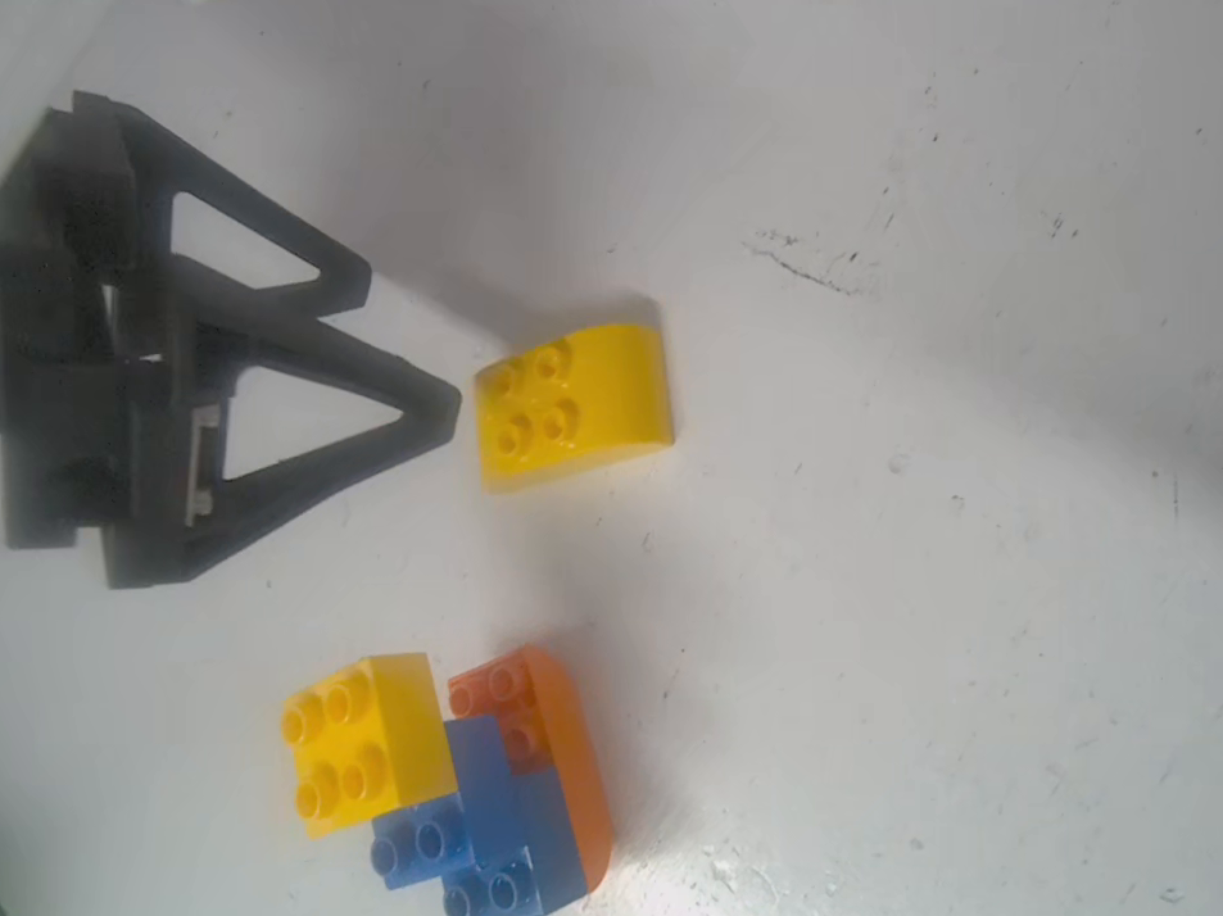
Moving your eyes upward from the bottom of the picture, which do you hit first: the studded yellow brick @ [574, 404] or the small blue brick @ [420, 837]?
The small blue brick.
A person stands in front of the camera, facing it. Which of their hands, left or right, is farther from the small blue brick @ [420, 837]?
Left.
